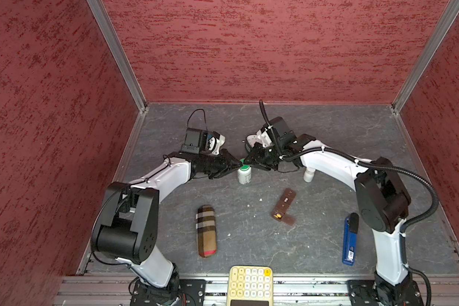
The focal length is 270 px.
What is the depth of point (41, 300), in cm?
71.1
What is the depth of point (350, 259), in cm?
79.4
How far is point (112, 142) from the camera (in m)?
1.046
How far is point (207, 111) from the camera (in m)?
1.224
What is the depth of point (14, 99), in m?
0.622
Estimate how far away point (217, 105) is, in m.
1.238
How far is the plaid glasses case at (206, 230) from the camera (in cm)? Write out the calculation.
Edge pixels: (205, 204), (208, 256)
Real size ~ 16.0 cm
Size in pixels = sqrt((208 - 205)**2 + (256 - 204)**2) = 52 px
Depth = focal length * real size / size in pixels = 270 * 16.0 / 52 = 83.1 cm
